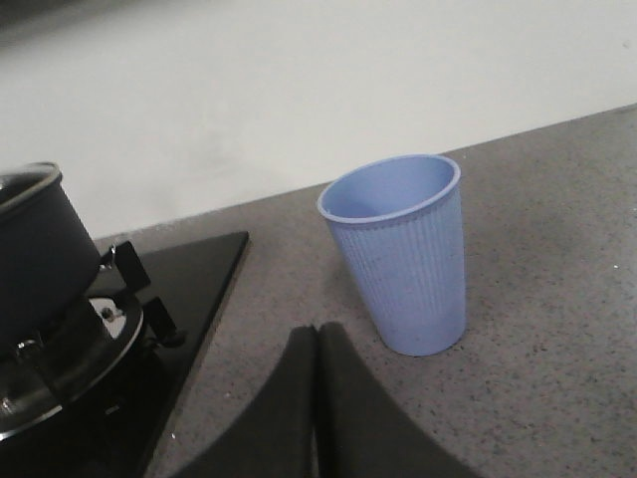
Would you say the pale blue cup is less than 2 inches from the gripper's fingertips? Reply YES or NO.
NO
